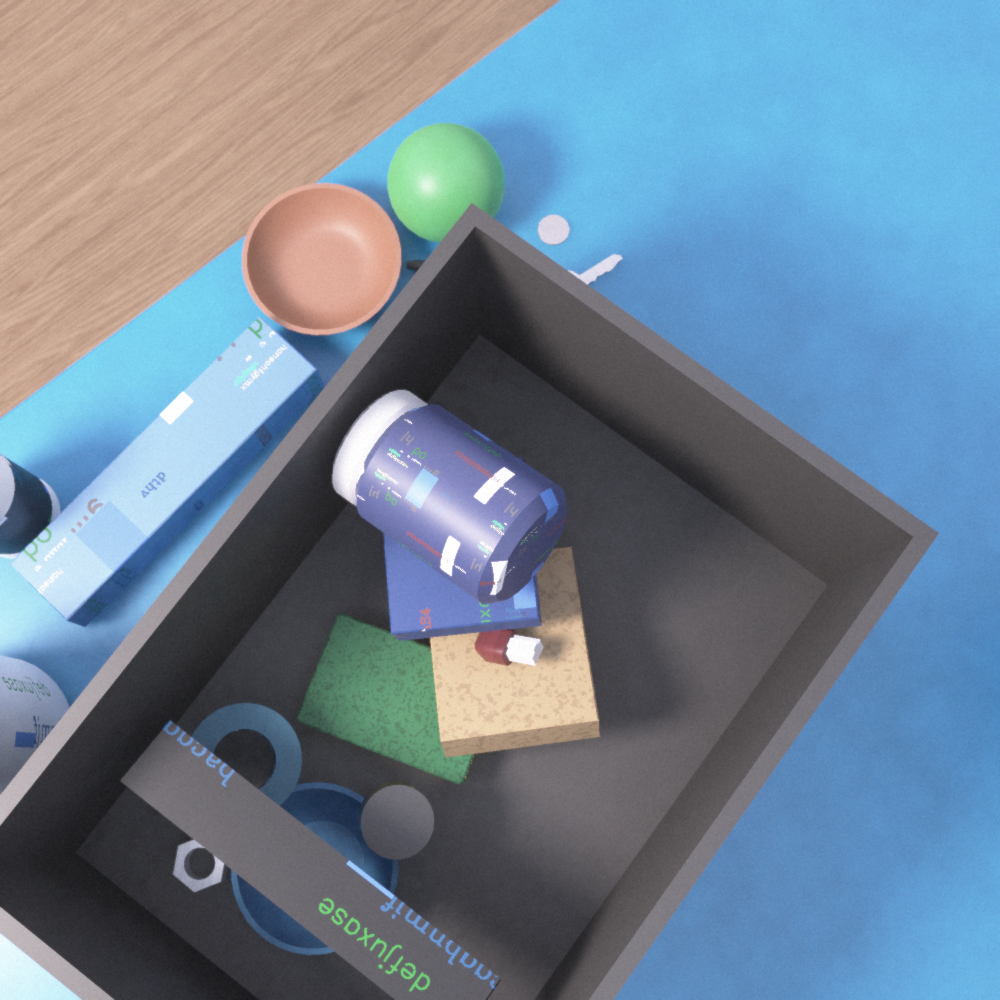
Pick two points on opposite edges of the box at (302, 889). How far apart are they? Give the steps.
Real size ≈ 3.5 cm
Edges: (286, 911), (334, 849)
Size in pixels = sqrt((334 - 286)^2 + (911 - 849)^2) = 78 px
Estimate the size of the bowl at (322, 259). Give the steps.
Real size ≈ 9.0 cm
Edges: (242, 259), (400, 259)
Size in pixels = 400 - 242 = 158 px
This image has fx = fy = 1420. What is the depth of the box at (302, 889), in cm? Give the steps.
Distance from the camera = focal length * real size / size in pixels = 1420 * 3.5 / 78 = 63.7 cm
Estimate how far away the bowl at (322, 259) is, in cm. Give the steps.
Distance from the camera = focal length * real size / size in pixels = 1420 * 9.0 / 158 = 80.9 cm
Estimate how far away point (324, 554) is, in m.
0.80
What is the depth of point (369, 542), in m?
0.80
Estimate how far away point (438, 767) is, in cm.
75.1
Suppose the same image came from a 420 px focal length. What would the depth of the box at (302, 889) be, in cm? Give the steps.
Distance from the camera = focal length * real size / size in pixels = 420 * 3.5 / 78 = 18.8 cm
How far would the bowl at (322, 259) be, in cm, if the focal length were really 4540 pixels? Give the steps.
Distance from the camera = focal length * real size / size in pixels = 4540 * 9.0 / 158 = 258.6 cm
